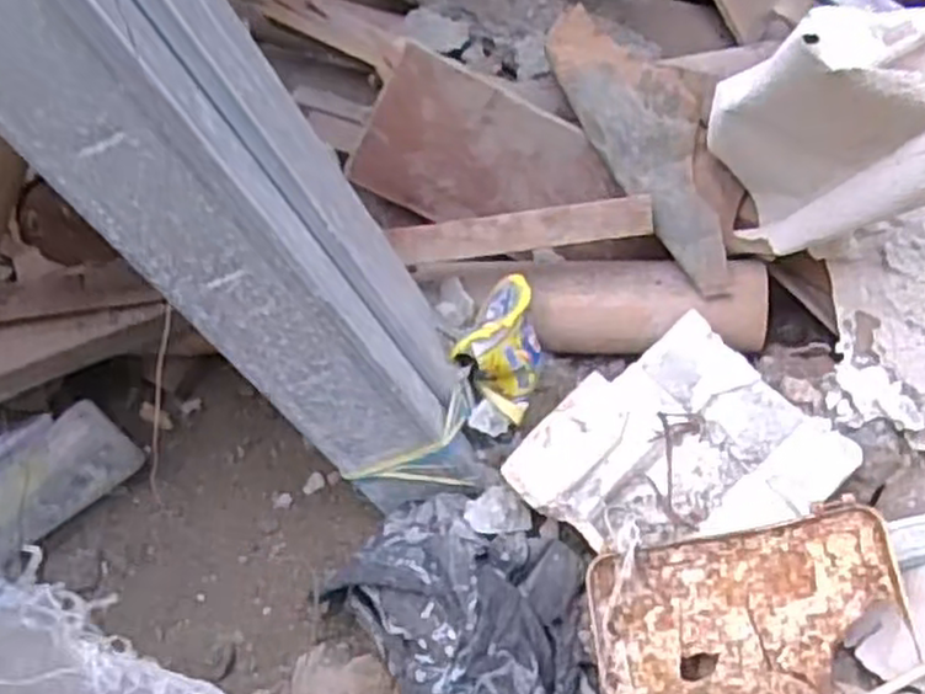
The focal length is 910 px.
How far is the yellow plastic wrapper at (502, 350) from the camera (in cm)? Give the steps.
Edge pixels: (513, 273), (513, 426)
Actual span ≈ 11.2 cm
Span in pixels = 426 - 273 = 153 px
Depth = focal length · actual span / span in pixels = 910 · 11.2 / 153 = 66.6 cm
